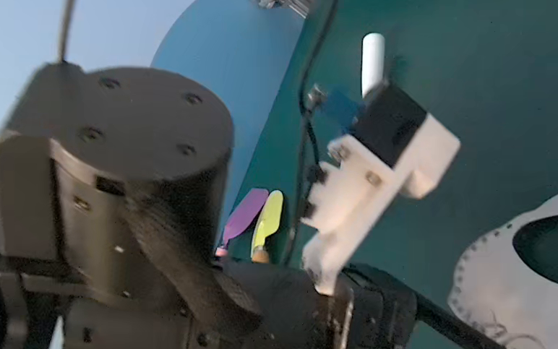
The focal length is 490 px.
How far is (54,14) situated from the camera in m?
0.754

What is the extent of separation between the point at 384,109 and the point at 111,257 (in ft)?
0.421

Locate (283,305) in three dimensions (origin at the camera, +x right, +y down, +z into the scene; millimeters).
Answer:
(3, 51, 199)

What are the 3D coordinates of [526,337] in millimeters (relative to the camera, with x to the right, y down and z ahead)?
(152, 94, 285)

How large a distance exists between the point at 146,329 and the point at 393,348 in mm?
99

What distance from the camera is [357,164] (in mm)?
218

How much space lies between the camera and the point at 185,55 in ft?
2.740

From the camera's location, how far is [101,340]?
0.633 feet

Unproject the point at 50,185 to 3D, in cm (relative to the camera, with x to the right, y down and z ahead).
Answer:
(-7.2, 0.4, 15.7)

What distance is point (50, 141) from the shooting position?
0.500 feet

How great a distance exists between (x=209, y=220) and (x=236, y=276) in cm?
4.3

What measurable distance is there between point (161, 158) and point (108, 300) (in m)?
0.062

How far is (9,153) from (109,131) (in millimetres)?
31

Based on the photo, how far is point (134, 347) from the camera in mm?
194

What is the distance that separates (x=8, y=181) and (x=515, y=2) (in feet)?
1.414

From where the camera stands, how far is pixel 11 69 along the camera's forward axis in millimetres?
725

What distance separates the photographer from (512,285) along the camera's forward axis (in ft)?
1.005

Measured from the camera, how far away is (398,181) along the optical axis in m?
0.214
